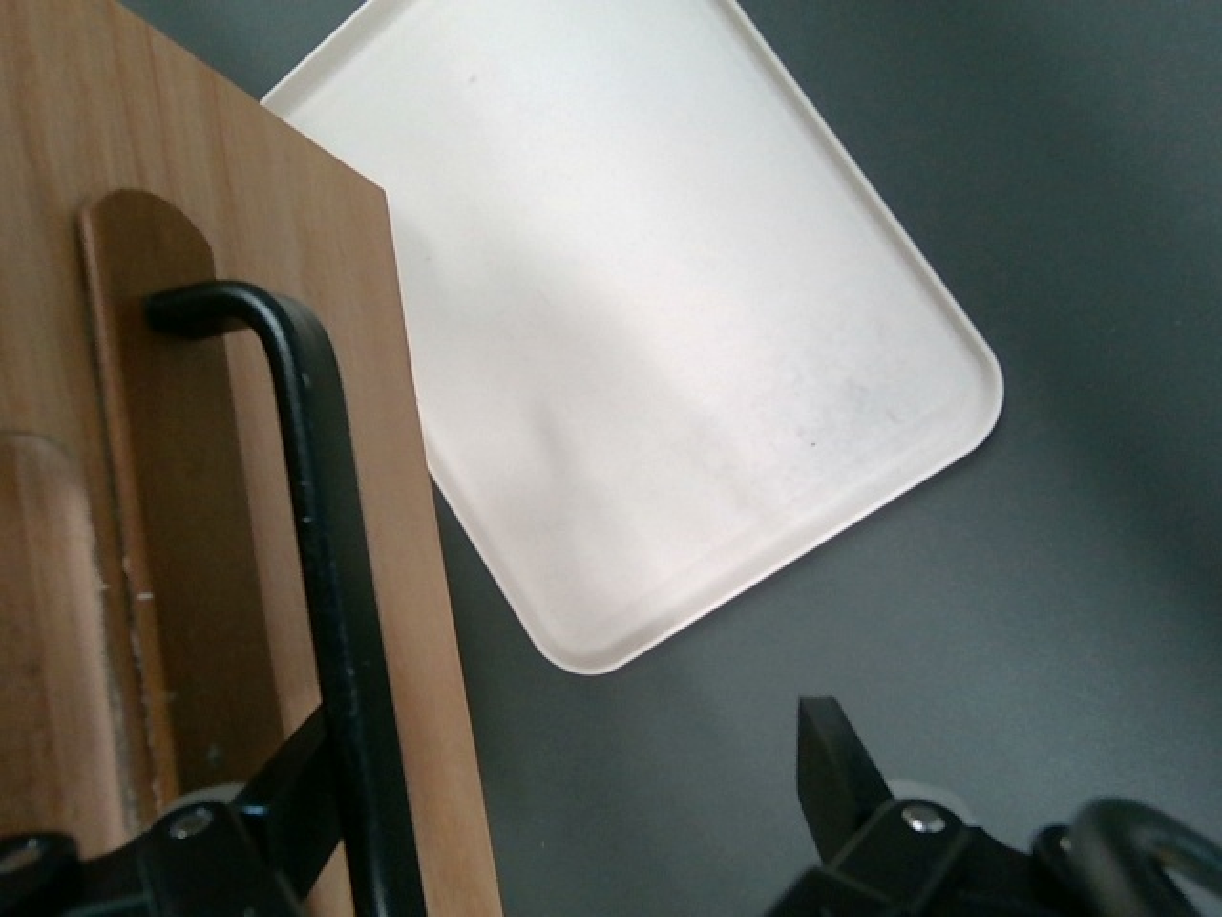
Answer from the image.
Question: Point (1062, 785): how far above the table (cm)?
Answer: about 0.0 centimeters

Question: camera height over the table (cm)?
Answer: about 38.2 centimeters

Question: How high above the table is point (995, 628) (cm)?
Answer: about 0.0 centimeters

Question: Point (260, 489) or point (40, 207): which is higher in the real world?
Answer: point (40, 207)

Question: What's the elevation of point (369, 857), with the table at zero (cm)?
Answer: about 27.5 centimeters

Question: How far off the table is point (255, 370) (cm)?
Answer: about 23.9 centimeters

